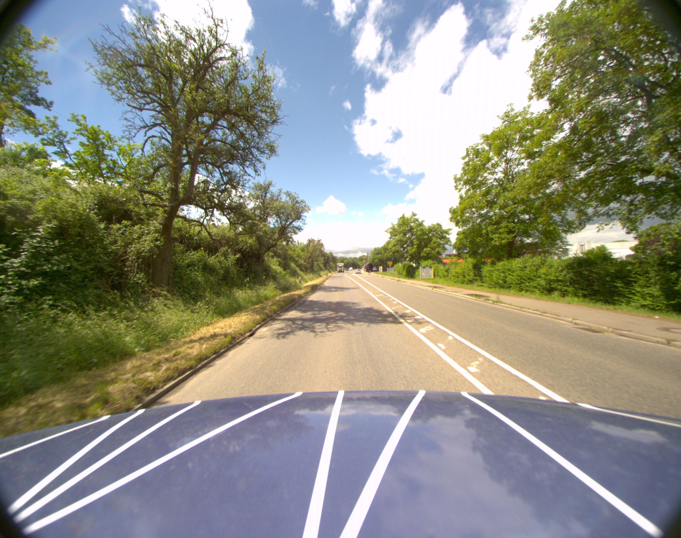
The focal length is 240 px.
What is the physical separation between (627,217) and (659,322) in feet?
10.7

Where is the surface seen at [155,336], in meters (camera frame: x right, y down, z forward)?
(-4.63, 1.61, 5.95)

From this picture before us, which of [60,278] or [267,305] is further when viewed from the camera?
[267,305]

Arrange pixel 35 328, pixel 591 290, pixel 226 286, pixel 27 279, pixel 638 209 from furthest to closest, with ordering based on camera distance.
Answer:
pixel 226 286 → pixel 591 290 → pixel 638 209 → pixel 27 279 → pixel 35 328

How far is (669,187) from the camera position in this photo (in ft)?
24.0

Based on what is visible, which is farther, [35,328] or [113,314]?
[113,314]

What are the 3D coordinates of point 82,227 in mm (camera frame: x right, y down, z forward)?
(-7317, -1244, 6739)

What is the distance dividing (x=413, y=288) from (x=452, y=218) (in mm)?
6622

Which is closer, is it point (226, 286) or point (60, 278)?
point (60, 278)

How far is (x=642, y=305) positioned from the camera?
8123 millimetres

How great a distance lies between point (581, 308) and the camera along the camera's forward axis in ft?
29.3

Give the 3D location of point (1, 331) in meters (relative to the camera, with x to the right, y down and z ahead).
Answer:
(-5.70, 1.00, 4.00)

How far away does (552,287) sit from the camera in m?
12.0

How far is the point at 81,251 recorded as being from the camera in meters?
7.64

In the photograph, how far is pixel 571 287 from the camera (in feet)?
36.2

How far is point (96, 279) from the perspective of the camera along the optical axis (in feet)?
24.5

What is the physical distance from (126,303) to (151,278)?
1267 millimetres

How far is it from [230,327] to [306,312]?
11.2ft

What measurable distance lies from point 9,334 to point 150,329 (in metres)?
2.19

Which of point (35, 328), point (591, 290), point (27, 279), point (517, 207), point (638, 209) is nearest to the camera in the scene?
point (35, 328)

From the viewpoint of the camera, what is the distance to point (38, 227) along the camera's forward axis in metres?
5.91

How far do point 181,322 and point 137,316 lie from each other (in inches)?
42.5

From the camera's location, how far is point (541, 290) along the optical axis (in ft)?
41.6
